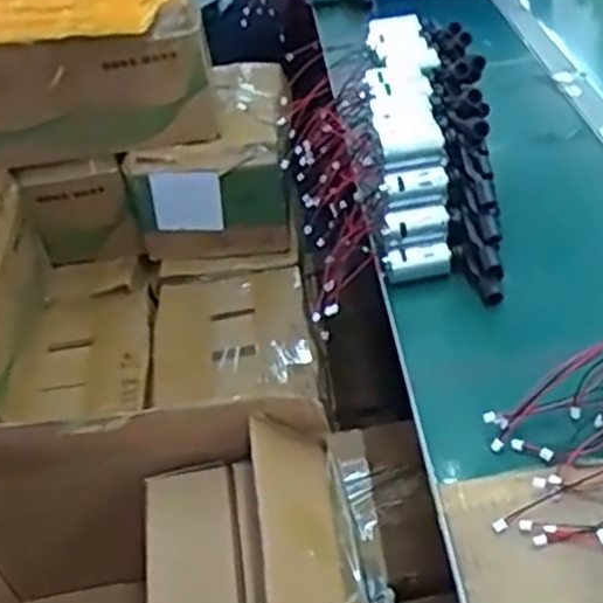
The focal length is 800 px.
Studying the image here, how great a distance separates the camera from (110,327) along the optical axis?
119.0cm

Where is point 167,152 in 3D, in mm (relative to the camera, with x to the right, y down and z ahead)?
(-193, -216, 1210)

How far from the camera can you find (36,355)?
3.874ft

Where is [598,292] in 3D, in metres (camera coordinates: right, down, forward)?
(0.272, -0.008, 0.710)

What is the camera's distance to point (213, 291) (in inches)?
49.19

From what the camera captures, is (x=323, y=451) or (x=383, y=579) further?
(x=383, y=579)

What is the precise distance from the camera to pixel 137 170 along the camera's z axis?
3.942ft

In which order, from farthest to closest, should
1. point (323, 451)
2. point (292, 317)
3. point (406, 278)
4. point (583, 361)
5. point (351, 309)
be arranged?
point (351, 309)
point (292, 317)
point (406, 278)
point (323, 451)
point (583, 361)

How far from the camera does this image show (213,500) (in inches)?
29.09

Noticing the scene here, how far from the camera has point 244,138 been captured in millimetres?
1226

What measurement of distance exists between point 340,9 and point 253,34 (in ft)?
1.008

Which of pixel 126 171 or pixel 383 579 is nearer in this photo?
pixel 383 579

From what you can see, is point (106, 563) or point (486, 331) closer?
point (486, 331)

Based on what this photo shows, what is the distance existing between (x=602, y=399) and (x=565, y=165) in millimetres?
407

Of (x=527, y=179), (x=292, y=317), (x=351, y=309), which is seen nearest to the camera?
(x=527, y=179)

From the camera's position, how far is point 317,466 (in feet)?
2.238

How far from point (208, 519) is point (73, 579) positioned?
0.607ft

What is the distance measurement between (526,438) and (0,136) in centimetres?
89.4

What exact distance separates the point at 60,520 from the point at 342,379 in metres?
0.667

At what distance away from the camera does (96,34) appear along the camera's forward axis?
1061 mm

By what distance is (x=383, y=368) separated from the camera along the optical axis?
4.401 feet

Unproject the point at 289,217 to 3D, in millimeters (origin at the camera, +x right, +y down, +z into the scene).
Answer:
(-17, -131, 1285)

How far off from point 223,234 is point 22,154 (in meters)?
0.305
